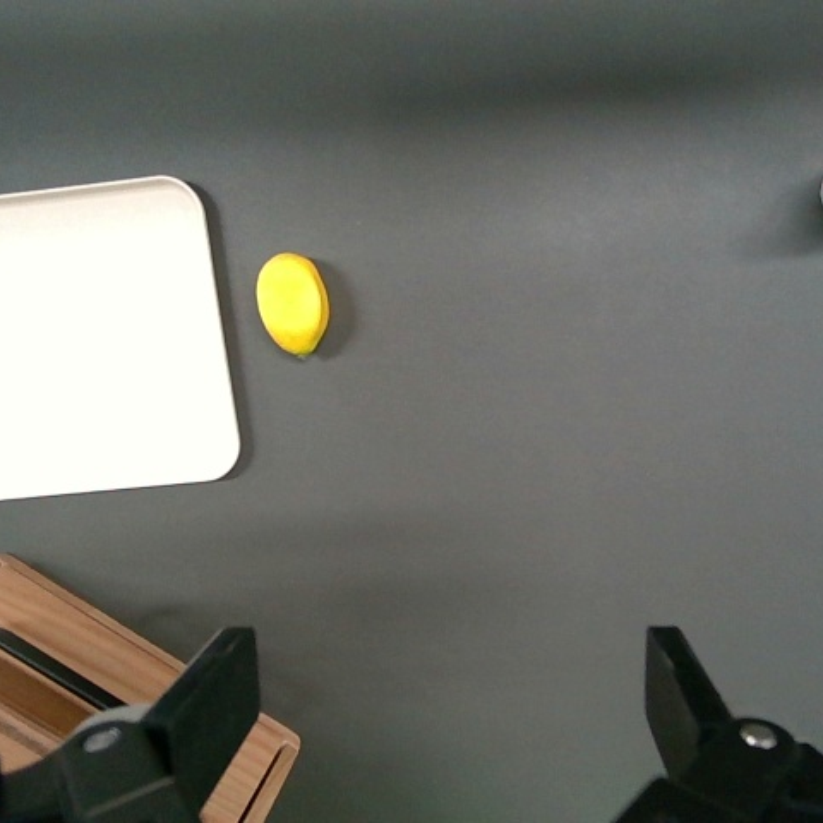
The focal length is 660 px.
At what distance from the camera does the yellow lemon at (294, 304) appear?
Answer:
I'd say 54.2 cm.
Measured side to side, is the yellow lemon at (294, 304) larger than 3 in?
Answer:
No
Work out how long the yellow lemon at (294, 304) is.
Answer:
It comes to about 8.3 cm.
